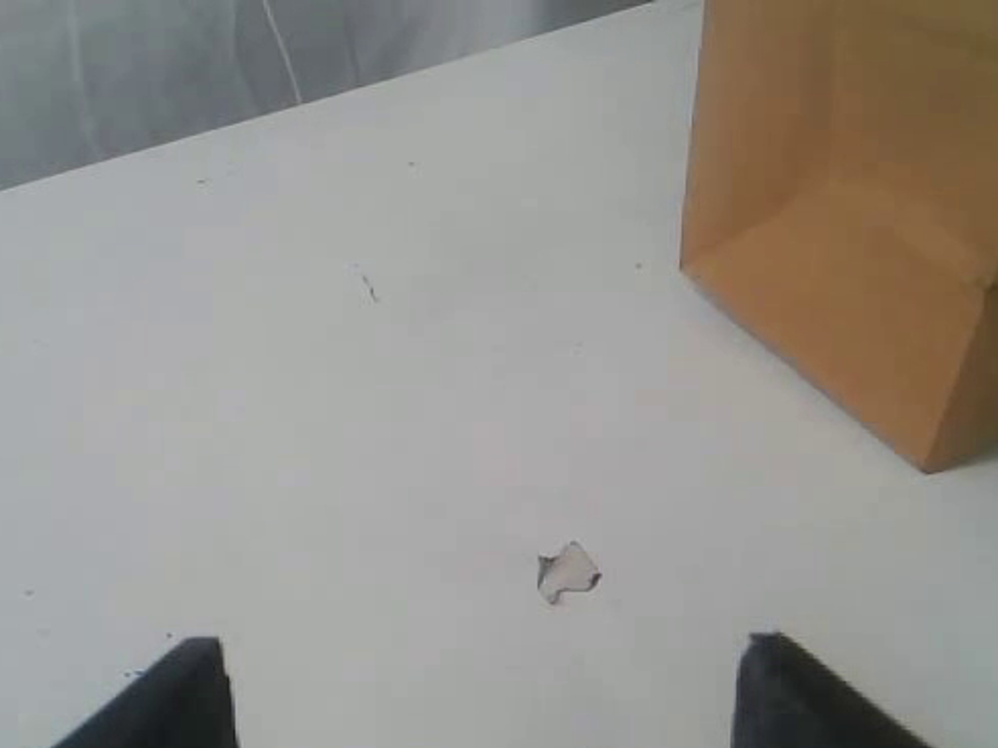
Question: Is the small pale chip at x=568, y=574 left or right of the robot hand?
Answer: Right.

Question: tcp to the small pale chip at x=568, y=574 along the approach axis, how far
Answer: Roughly 7.4 in.

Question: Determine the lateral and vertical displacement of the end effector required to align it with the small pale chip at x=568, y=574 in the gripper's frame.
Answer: Right by 1.2 in / down by 3.3 in.

